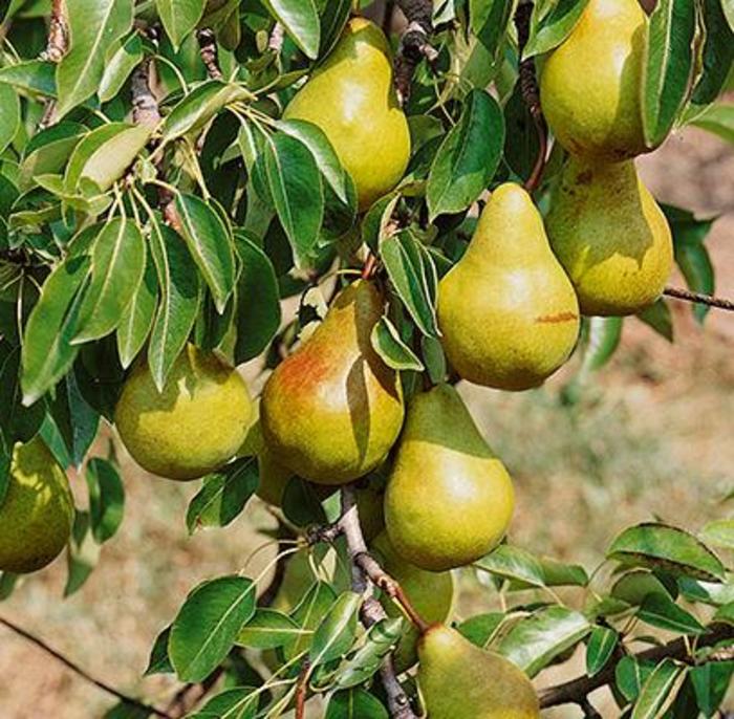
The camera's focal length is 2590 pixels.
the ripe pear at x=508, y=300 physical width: 0.07 m
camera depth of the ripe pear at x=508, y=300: 1.25 m
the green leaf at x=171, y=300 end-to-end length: 0.07 m
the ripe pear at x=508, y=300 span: 0.10 m
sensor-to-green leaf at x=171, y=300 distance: 1.19 m
